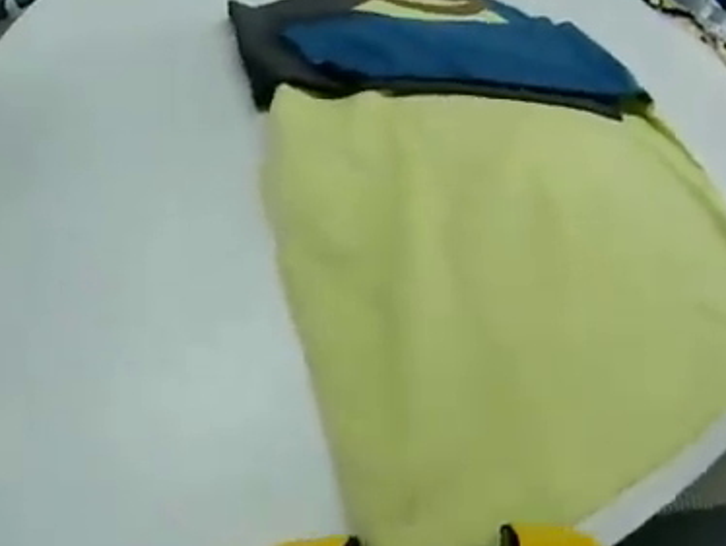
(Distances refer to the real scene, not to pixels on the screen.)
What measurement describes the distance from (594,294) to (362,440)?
0.129 m

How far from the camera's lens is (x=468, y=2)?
0.347 meters

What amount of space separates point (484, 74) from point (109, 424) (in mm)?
287

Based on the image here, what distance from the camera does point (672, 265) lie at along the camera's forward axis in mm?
198

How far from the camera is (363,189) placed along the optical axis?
0.185m

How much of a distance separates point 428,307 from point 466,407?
0.041 m

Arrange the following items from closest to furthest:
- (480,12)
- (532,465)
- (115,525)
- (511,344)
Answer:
1. (115,525)
2. (532,465)
3. (511,344)
4. (480,12)

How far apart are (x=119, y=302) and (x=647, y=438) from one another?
0.231 metres

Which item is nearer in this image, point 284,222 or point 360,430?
point 360,430

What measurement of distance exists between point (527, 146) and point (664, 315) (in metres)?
0.125

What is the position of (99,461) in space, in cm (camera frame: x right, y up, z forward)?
(-9.5, -6.0, 11.2)

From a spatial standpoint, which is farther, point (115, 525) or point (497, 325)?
point (497, 325)

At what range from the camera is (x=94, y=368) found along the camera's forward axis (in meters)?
0.129

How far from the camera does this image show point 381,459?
12.5 centimetres

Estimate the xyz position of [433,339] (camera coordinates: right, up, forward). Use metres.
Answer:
(0.026, -0.024, 0.151)

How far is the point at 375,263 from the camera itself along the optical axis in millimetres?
165

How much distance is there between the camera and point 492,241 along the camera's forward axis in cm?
18.0

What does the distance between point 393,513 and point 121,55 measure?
0.342 m

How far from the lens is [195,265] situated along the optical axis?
0.156 m

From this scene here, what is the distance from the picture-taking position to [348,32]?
0.258 m

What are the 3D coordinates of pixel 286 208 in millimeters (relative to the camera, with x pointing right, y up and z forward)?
(-33, 28, 175)

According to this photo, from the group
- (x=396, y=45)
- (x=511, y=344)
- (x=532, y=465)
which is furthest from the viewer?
(x=396, y=45)
